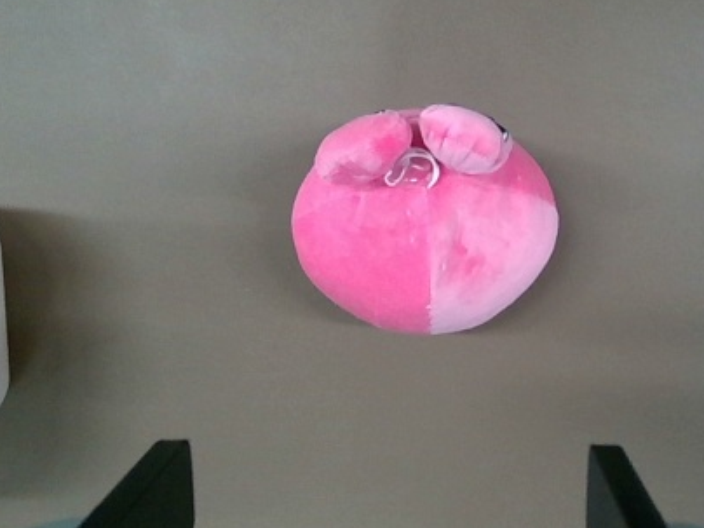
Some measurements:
I need to move sideways to line up with the toy at (424, 222), and the move is 0.1 inches right.
Only counting the approach direction, the toy at (424, 222) is forward of the fingertip plane by 10.1 inches.
The vertical component of the toy at (424, 222)'s offset from the gripper axis, in the wrist image, is 1.1 inches up.
